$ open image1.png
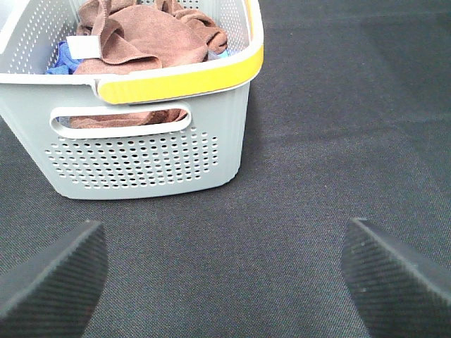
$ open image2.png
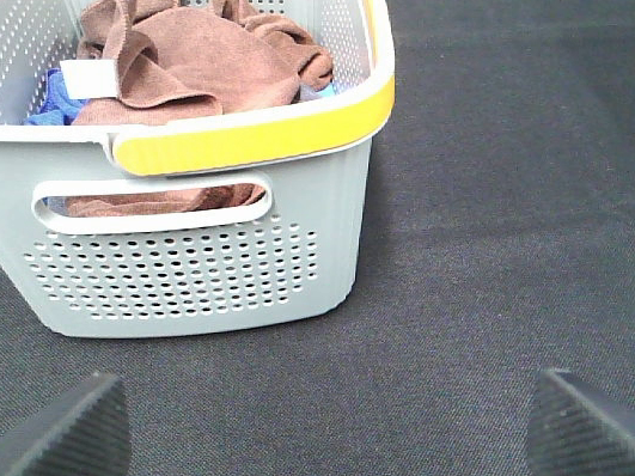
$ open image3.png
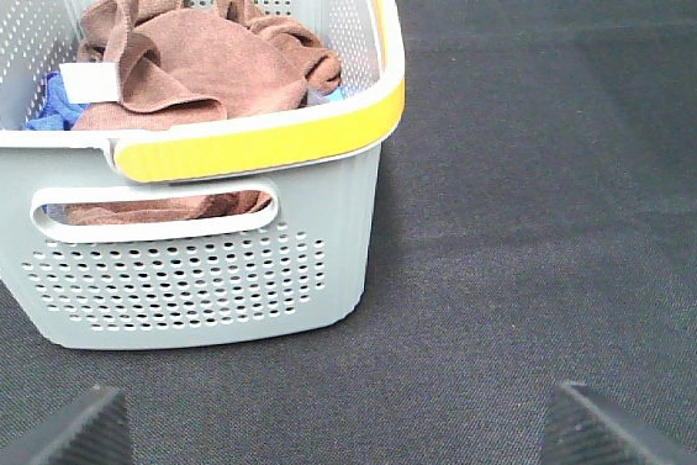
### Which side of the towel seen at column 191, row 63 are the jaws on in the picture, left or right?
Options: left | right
right

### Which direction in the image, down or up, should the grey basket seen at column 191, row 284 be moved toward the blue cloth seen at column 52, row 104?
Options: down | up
up

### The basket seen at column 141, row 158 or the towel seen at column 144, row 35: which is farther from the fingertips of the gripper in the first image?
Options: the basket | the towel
the towel

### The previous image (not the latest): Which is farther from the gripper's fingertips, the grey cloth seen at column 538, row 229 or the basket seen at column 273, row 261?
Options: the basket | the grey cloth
the grey cloth

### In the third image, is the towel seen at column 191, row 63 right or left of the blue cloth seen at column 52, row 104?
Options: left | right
right

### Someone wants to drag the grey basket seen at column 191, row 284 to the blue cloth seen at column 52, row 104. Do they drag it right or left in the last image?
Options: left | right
left

